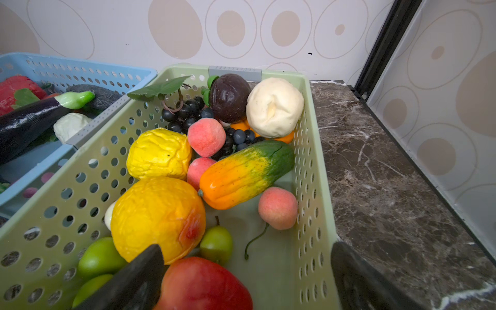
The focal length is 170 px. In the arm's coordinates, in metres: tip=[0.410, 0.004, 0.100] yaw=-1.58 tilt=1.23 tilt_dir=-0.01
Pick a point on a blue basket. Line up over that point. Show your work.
Blue basket: pixel (99, 71)
Spot straight below the gripper: (246, 283)
Error right in the picture ~ -0.231 m
Error up in the picture ~ 0.251 m
Picture right, in the arm's axes = (cos(yaw), sin(yaw)) = (cos(-1.58), sin(-1.58)) = (-0.009, -1.000)
Picture up, in the arm's axes = (-sin(yaw), cos(yaw)) = (1.000, -0.009)
Move = error right * picture right + error up * picture up = -0.231 * (-0.009, -1.000) + 0.251 * (1.000, -0.009) = (0.253, 0.229) m
Goal = tip + move = (0.410, 0.004) + (0.253, 0.229) = (0.663, 0.233) m
Distance to move = sqrt(0.253**2 + 0.229**2) = 0.341 m
Already lined up (within 0.02 m)? 0.341 >= 0.02, so no
